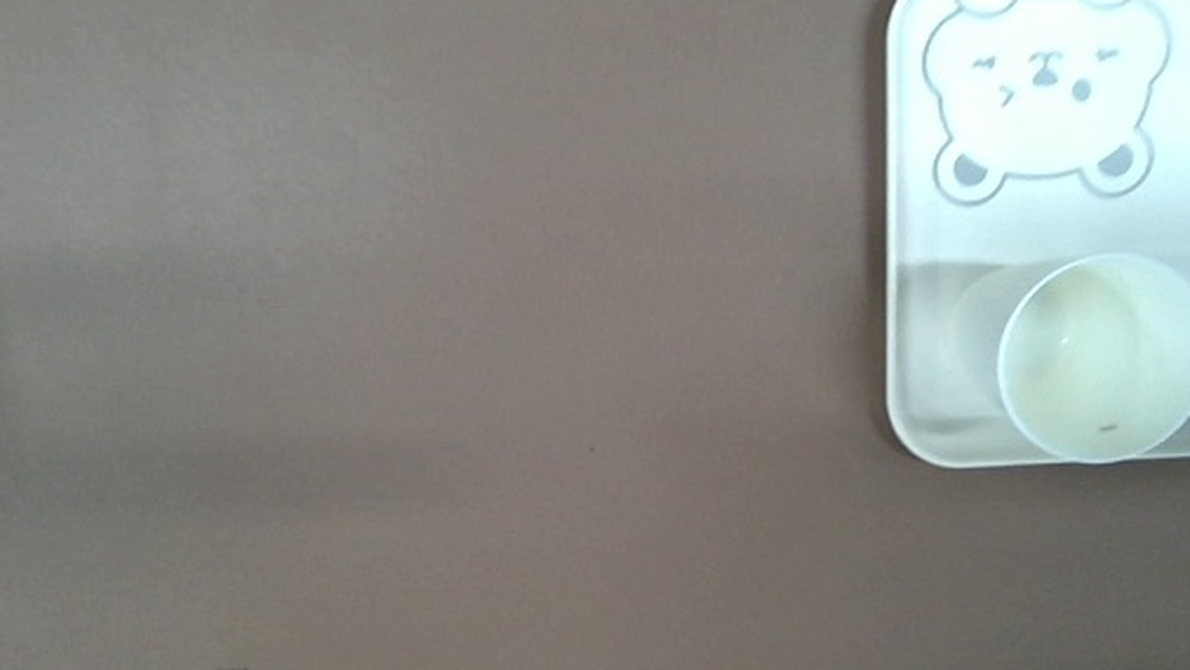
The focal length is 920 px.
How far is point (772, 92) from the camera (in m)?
0.40
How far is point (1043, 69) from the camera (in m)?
0.39
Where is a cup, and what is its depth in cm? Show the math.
Position in the image: (1092, 346)
Edge pixels: (1073, 260), (1101, 460)
Size in the image = sqrt((1101 - 1073)^2 + (460 - 260)^2) = 202 px
True size: about 8.2 cm
Distance from the camera = focal length * true size / size in the image = 920 * 8.2 / 202 = 37.3 cm
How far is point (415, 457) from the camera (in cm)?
43.7
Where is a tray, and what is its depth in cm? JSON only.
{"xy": [1097, 97], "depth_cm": 38.7}
